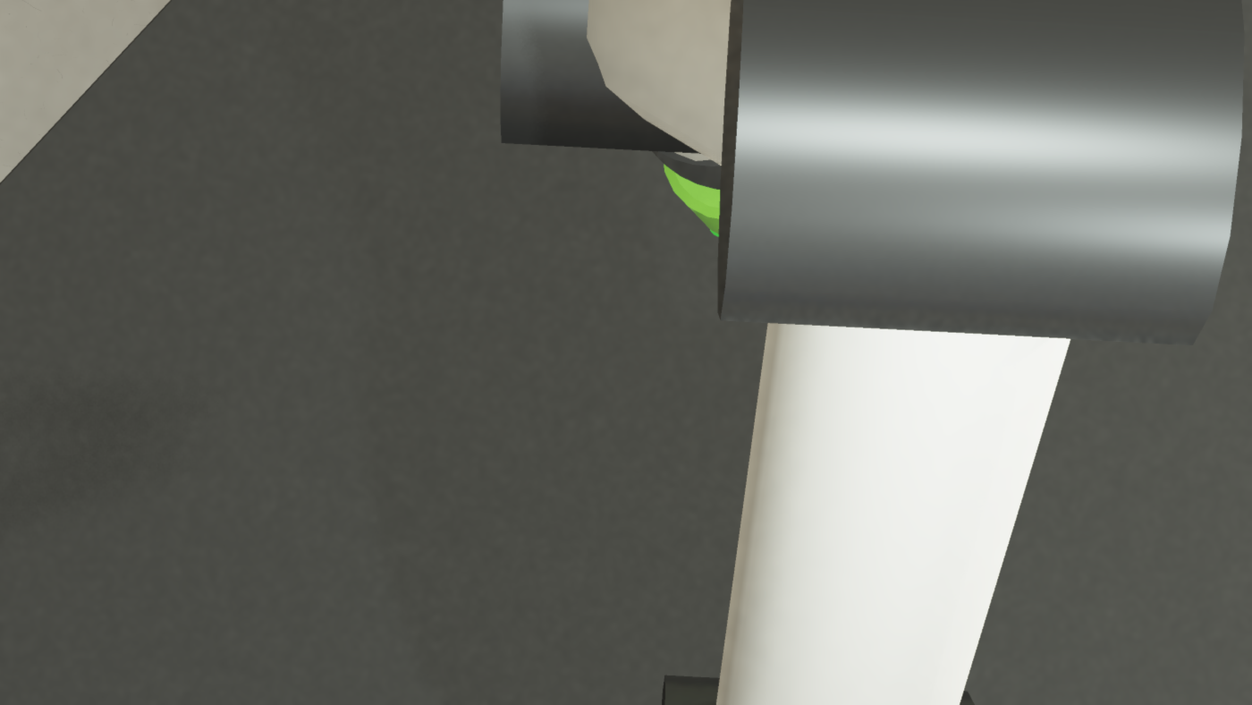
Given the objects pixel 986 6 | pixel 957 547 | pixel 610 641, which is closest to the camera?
pixel 986 6

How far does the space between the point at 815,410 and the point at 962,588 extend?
9.3 cm

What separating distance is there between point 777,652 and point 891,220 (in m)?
0.240

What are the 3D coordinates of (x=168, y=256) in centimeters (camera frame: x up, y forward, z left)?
(4.2, 135.3, 20.0)

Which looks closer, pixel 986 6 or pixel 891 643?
pixel 986 6

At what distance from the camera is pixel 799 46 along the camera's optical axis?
24.15 inches

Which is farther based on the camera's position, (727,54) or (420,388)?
(420,388)

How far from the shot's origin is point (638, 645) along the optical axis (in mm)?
1254

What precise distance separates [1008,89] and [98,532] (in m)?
0.735

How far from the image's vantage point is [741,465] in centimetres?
130.3

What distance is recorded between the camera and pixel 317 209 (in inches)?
53.92

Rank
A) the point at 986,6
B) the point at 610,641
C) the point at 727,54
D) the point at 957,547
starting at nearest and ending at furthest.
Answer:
1. the point at 986,6
2. the point at 727,54
3. the point at 957,547
4. the point at 610,641

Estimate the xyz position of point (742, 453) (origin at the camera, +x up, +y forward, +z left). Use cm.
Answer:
(-4.3, 130.7, -4.9)

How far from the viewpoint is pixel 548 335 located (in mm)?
1337

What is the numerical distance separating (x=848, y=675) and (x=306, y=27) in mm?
679

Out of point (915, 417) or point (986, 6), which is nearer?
point (986, 6)

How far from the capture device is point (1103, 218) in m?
0.618

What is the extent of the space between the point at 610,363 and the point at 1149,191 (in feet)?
2.372

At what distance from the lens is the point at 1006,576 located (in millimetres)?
1277

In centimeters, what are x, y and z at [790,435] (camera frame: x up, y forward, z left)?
(-2.0, 74.2, -4.0)

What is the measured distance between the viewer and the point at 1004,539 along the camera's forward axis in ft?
2.578

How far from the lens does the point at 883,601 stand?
2.572 ft

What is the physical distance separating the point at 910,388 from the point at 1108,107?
0.332 ft
